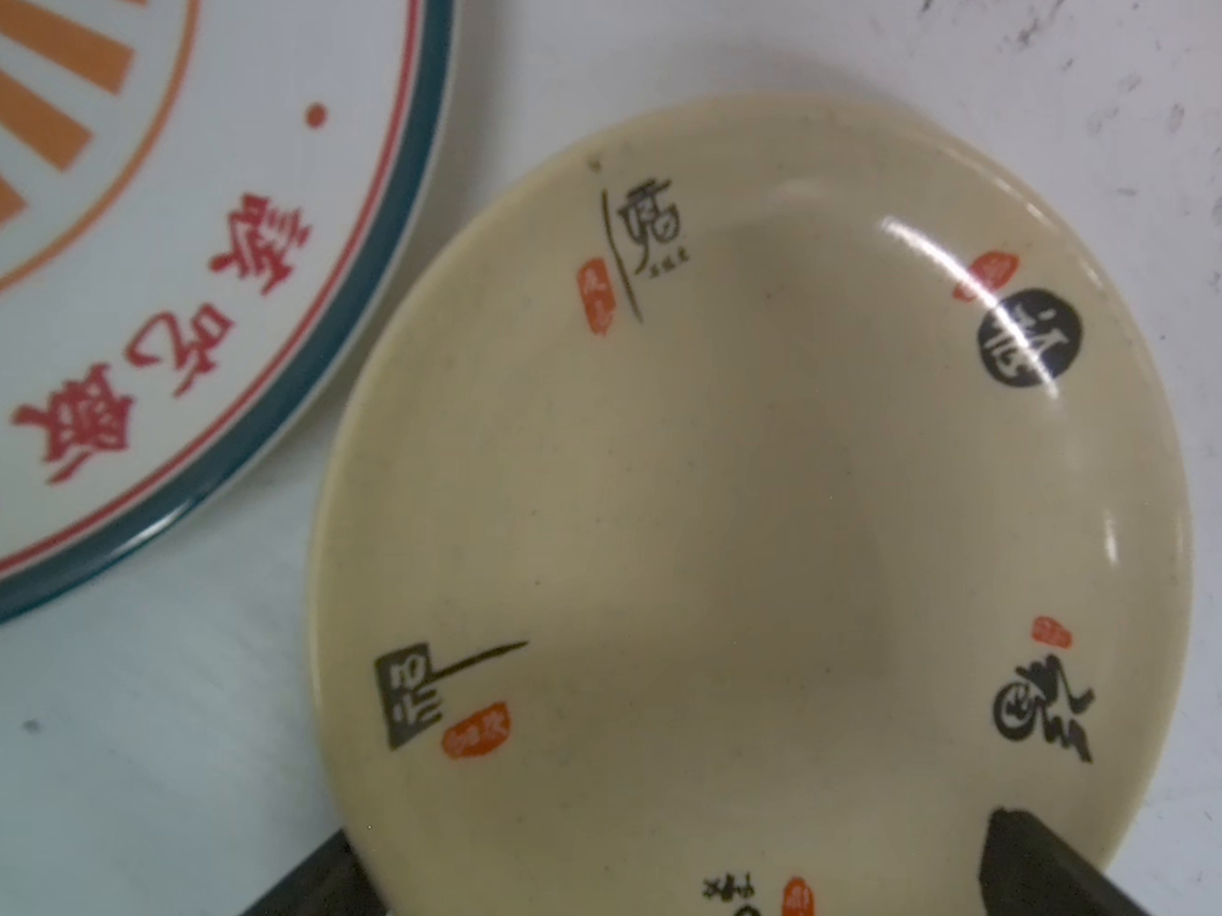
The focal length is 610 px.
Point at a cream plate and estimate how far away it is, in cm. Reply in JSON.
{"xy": [774, 530], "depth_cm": 11.2}
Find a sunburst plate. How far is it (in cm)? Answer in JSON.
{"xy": [66, 245], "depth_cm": 8.2}
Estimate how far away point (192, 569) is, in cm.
9.2
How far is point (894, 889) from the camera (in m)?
0.12
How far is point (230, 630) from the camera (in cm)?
9.4
